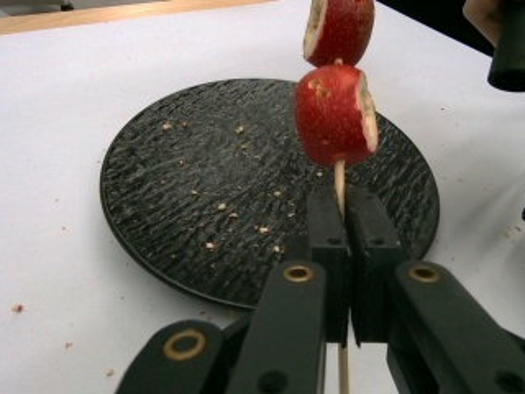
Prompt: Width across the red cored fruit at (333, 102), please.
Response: I'd say 2.2 centimetres.

